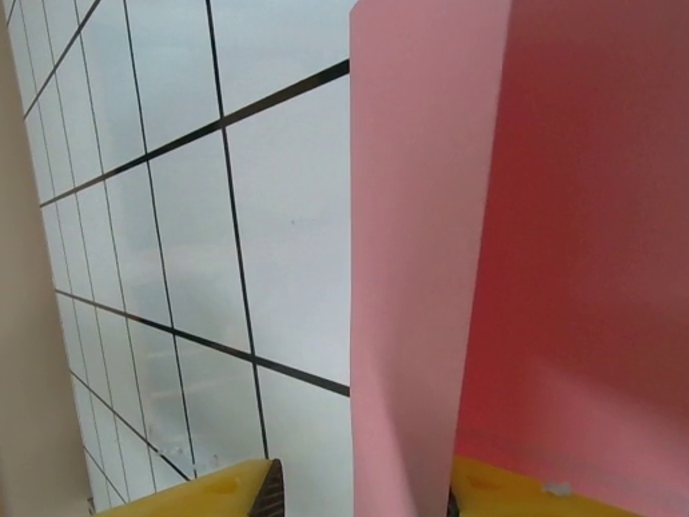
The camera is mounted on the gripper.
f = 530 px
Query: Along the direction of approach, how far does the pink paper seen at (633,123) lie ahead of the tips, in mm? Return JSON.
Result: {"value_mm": 28}
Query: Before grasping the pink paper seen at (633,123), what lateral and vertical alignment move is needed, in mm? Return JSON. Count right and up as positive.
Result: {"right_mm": 49, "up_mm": 57}
